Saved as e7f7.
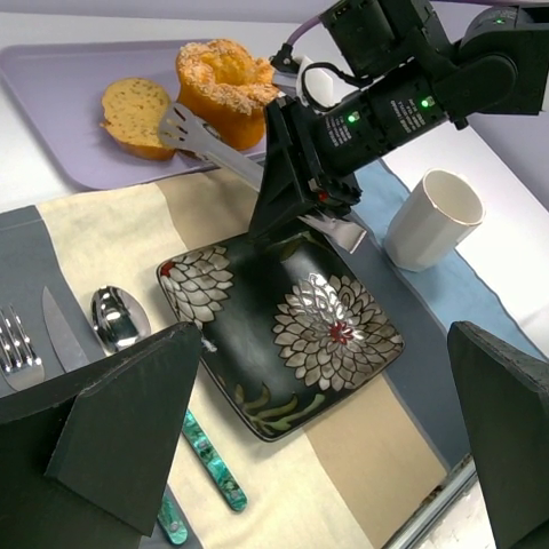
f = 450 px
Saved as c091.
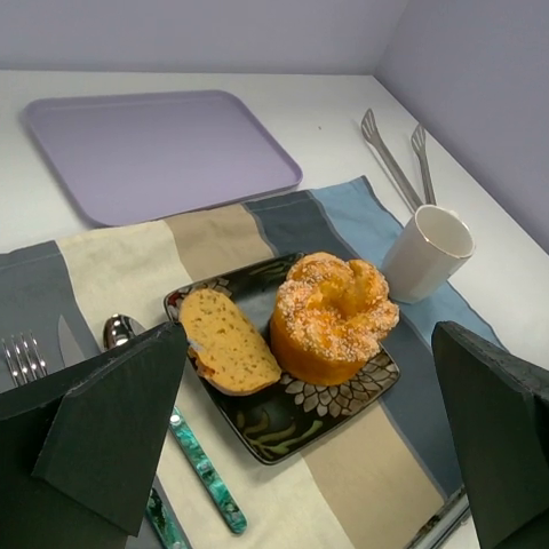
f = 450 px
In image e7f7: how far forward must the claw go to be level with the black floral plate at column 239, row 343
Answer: The axial distance from the jaws to the black floral plate at column 239, row 343 is 131 millimeters.
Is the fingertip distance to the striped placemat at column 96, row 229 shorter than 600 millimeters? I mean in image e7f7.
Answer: Yes.
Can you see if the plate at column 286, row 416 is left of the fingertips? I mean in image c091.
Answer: Yes.
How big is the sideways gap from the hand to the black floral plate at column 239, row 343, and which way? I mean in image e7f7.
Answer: The arm's lateral step to align the jaws with the black floral plate at column 239, row 343 is 85 millimeters left.
